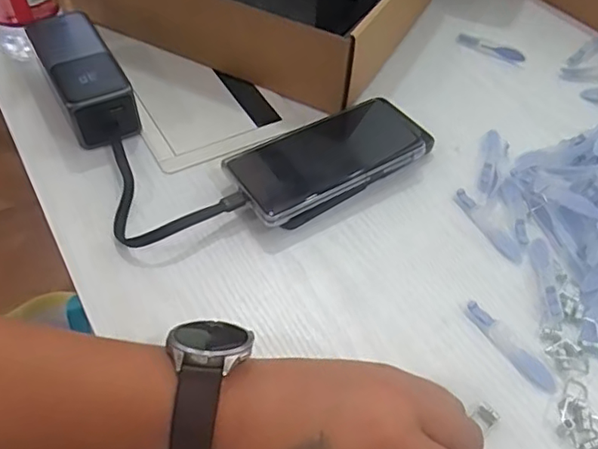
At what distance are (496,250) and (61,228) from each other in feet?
1.066

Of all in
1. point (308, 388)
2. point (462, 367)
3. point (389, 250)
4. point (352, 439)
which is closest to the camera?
point (352, 439)

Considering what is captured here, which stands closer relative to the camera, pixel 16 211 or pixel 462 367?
pixel 462 367

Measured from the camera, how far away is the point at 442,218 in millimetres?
441

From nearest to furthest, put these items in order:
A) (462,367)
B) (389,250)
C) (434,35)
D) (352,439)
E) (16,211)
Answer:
(352,439), (462,367), (389,250), (434,35), (16,211)

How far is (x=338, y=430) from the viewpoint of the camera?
0.272m

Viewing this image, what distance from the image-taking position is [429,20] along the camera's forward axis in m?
0.631

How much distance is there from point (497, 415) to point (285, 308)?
0.504 ft

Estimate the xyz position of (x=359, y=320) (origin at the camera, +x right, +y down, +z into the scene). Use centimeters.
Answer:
(4.2, 6.7, 38.6)

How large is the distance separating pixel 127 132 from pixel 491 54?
38.8cm

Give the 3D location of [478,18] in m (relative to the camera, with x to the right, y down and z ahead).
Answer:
(0.212, -0.243, 0.648)

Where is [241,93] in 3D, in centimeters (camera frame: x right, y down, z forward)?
(-5.4, -12.3, 52.8)

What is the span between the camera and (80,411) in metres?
0.273

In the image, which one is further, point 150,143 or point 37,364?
point 150,143

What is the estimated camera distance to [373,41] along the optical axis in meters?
0.501

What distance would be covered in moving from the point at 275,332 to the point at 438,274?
12.7 centimetres

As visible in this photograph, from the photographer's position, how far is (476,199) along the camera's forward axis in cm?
45.8

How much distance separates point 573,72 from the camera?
58.6cm

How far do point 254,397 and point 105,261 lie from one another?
0.168m

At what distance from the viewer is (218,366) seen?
0.293m

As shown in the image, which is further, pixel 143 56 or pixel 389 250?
pixel 143 56

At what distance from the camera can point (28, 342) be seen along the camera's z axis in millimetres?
276

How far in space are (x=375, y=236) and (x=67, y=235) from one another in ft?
0.740
